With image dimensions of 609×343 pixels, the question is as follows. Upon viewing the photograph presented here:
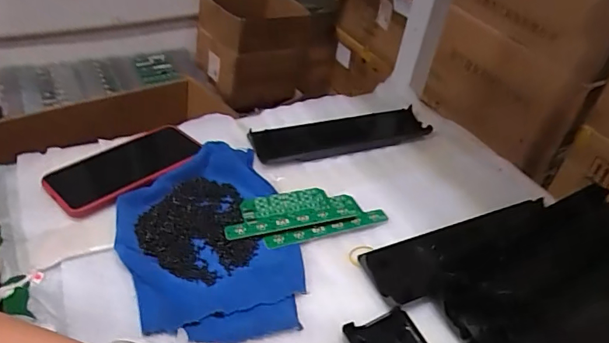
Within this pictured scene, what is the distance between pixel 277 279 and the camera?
43.7 centimetres

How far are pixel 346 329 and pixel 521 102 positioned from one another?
1.15 meters

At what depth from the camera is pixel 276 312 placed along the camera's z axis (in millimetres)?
412

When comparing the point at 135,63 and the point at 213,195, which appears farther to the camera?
the point at 135,63

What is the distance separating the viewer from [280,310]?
0.41 m

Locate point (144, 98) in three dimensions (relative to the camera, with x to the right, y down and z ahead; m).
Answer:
(-0.374, -0.170, 1.099)

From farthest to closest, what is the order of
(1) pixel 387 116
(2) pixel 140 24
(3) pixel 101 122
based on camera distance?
(2) pixel 140 24 > (3) pixel 101 122 > (1) pixel 387 116

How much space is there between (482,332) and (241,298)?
0.692 feet

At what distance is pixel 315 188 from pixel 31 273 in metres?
0.29

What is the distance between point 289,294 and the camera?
42.6 centimetres

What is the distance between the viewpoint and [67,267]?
423mm

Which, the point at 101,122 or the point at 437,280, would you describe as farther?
the point at 101,122

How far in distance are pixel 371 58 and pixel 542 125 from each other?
2.339 ft

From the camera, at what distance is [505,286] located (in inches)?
16.03

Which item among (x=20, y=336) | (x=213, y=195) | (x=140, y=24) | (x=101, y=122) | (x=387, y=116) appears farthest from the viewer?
(x=140, y=24)

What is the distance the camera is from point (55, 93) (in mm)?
1498

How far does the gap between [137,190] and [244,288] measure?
0.16 meters

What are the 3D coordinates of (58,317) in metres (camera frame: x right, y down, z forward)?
(-0.203, 0.120, 0.387)

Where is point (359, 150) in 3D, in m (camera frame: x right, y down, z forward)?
(0.071, -0.028, 0.609)

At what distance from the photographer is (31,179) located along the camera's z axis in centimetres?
49.5

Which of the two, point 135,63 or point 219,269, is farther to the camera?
point 135,63

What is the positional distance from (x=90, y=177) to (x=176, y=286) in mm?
739

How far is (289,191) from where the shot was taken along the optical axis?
1.738ft
